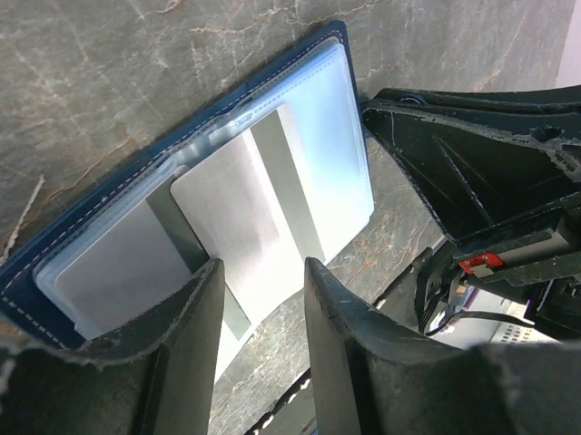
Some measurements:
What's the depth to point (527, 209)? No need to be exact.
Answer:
164 mm
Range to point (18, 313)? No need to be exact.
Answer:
102 mm
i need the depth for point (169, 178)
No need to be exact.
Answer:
123 mm
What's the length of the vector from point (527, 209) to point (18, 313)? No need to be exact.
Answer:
184 mm
